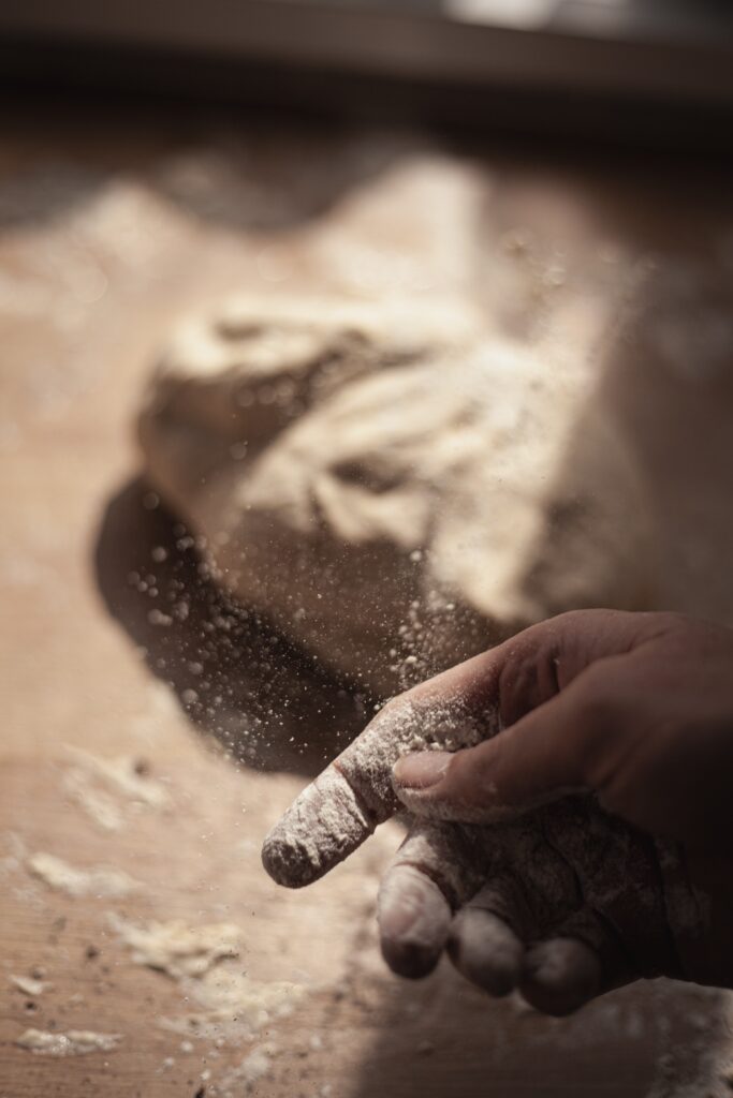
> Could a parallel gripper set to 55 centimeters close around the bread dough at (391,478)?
Yep
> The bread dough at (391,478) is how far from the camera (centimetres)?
62.4 centimeters
